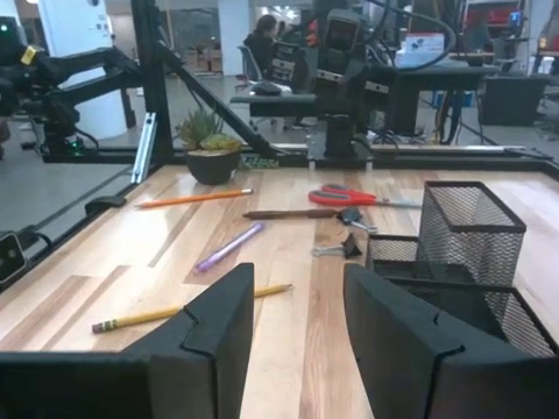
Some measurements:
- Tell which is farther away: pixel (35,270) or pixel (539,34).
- Pixel (539,34)
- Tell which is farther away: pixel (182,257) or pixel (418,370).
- Pixel (182,257)
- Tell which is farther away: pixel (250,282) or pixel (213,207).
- Pixel (213,207)
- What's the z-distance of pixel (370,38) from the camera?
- 0.573 meters
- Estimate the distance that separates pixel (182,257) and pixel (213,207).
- 0.147 meters
